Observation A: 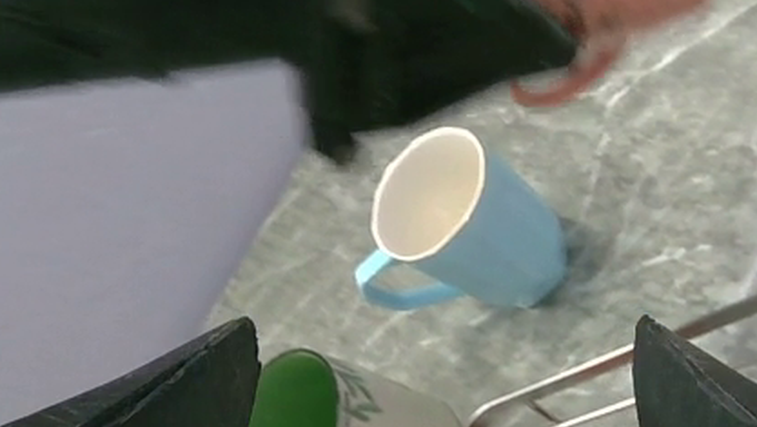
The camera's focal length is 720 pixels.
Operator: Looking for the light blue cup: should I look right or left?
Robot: Right.
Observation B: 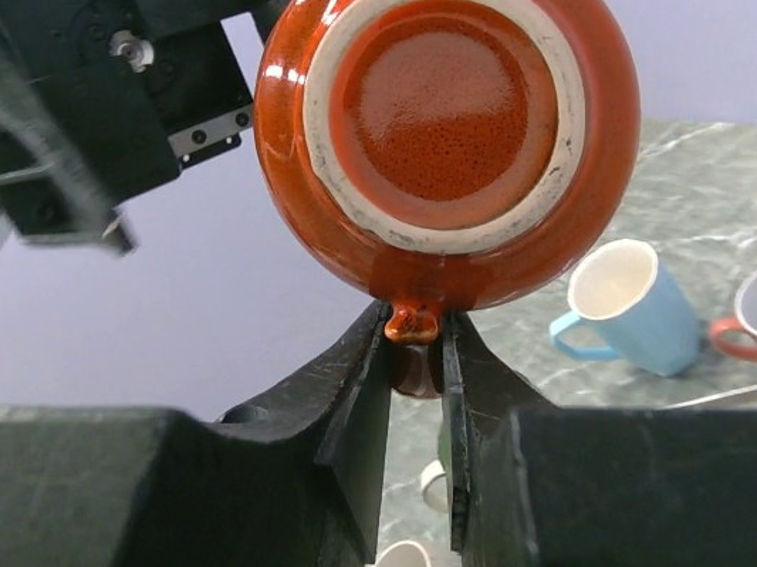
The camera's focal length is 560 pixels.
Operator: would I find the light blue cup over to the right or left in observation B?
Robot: Right.
